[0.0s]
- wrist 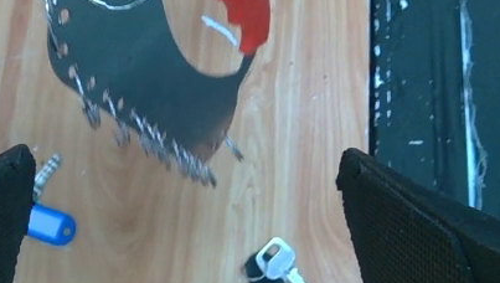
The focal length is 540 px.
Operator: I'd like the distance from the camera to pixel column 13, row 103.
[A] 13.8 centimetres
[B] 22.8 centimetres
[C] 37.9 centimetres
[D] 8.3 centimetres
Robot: [C]
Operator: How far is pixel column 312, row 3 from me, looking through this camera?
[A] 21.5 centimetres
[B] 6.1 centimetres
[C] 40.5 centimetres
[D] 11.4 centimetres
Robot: [C]
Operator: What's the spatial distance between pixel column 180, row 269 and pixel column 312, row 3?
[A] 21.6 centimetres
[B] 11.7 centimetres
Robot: [A]
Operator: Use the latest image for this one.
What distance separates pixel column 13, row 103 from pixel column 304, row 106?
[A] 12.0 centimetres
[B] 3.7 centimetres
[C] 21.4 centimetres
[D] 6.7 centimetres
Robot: [C]
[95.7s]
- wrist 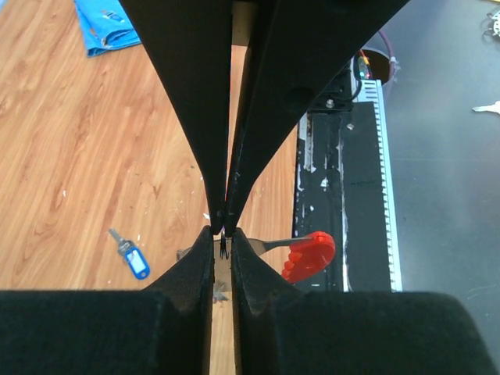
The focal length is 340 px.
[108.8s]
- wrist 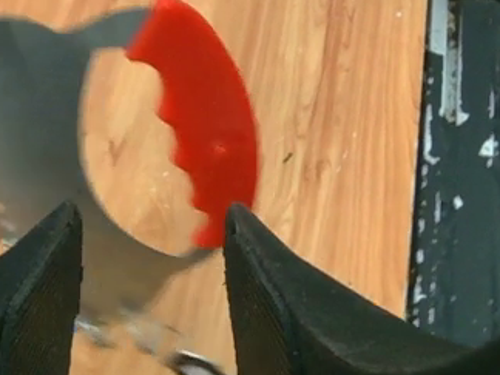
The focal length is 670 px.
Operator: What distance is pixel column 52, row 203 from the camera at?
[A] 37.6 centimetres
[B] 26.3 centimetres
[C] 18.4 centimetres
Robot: [C]
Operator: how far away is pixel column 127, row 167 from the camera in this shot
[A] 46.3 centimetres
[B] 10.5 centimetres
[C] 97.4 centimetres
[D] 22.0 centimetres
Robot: [A]
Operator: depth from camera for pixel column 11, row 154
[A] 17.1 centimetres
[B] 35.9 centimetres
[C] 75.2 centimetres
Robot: [A]
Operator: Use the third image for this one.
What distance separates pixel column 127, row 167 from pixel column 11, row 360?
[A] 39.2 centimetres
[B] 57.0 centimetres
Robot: [A]
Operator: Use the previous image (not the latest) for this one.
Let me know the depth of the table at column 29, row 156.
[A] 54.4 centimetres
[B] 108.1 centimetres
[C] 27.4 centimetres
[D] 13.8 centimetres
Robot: [A]
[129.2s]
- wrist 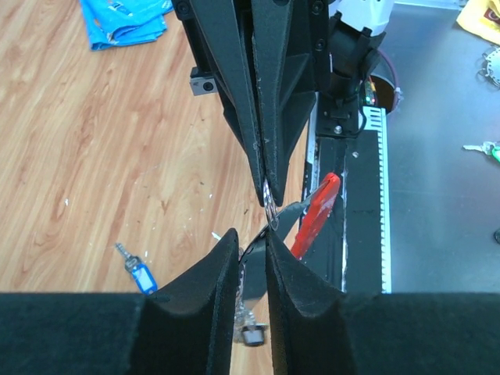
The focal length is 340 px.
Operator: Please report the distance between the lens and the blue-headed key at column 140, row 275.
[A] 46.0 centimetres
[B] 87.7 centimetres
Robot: [A]
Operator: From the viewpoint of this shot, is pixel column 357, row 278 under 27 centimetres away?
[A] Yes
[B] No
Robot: [B]
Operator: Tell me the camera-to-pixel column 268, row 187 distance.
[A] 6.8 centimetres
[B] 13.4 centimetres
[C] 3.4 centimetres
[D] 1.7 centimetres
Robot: [B]
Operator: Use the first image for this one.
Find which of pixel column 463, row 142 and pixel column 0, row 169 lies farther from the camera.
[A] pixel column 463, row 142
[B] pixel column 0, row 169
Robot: [A]
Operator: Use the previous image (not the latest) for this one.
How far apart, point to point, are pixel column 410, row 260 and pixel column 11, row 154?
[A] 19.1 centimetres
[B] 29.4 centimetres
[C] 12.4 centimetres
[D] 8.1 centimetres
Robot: [B]
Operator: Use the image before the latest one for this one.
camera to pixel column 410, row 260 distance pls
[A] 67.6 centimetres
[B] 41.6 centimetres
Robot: [B]
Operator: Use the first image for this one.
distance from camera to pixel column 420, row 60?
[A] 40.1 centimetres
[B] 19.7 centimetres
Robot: [A]
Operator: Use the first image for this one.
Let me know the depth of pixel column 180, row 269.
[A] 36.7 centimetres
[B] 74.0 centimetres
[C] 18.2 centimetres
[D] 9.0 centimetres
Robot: [A]
